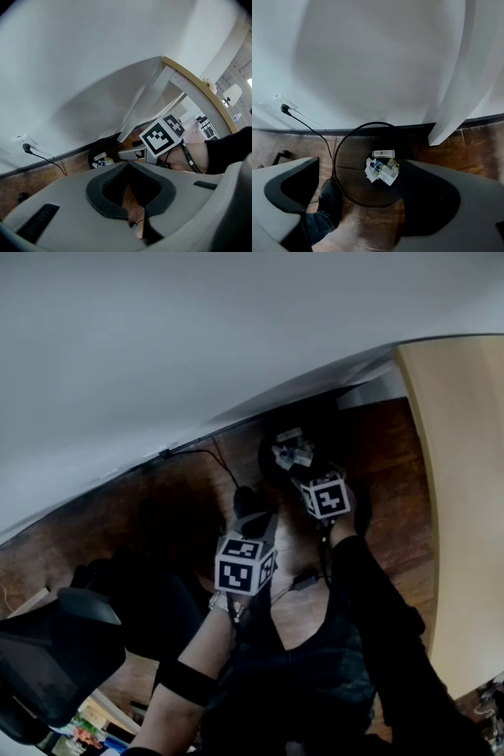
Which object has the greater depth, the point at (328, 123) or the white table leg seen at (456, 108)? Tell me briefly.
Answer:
Looks like the point at (328, 123).
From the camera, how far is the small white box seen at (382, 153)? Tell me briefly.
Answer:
Depth: 47.9 cm.
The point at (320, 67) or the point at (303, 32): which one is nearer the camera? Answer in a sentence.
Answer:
The point at (303, 32) sits closer.
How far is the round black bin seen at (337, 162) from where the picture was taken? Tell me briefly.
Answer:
Somewhere near 52.5 cm.
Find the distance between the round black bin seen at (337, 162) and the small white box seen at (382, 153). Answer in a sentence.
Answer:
They're about 26.0 cm apart.
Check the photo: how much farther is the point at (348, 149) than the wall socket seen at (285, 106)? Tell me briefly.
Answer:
Approximately 24.7 cm.
